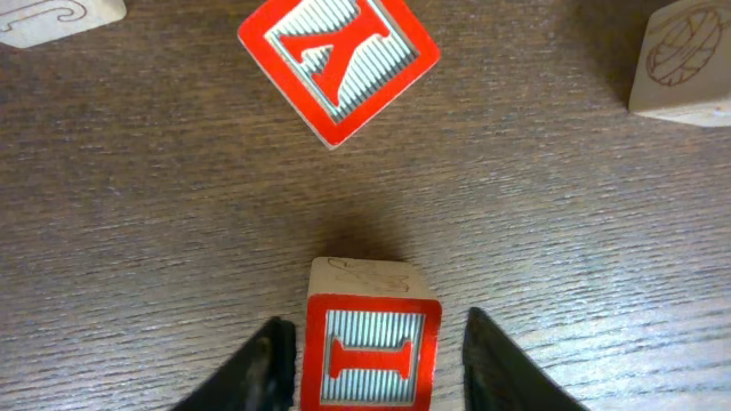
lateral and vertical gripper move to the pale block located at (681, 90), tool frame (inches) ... 3.3 to the right / 2.3 up
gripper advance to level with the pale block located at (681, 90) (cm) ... 2.8
